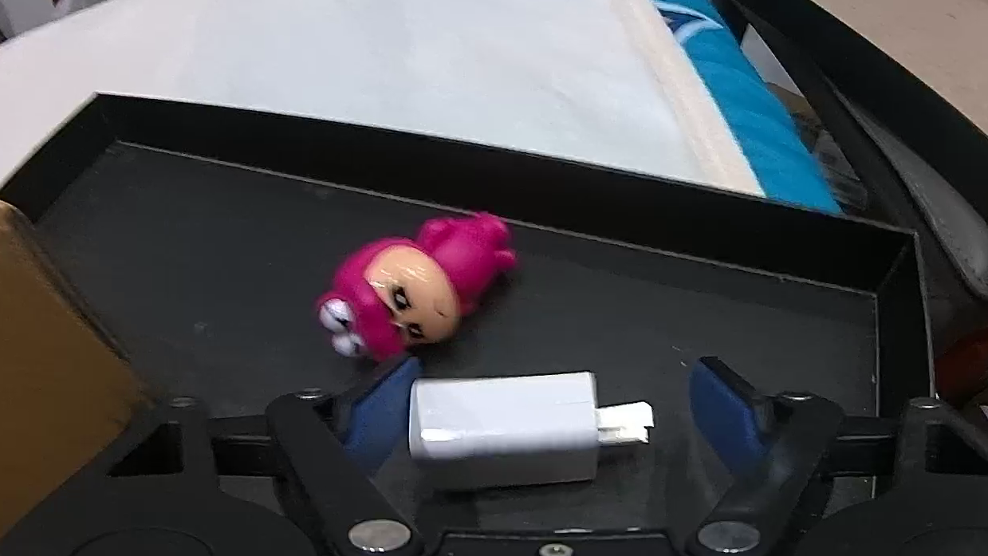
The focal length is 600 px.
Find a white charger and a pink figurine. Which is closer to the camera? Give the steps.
White charger: at (509, 431), depth ≈ 13.9 cm
Pink figurine: at (399, 294), depth ≈ 17.2 cm
Compare the depths: 13.9 < 17.2
Answer: white charger
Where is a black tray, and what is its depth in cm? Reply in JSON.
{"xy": [200, 230], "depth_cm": 23.4}
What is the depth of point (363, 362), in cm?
19.1
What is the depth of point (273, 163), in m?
0.254
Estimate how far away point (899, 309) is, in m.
0.177
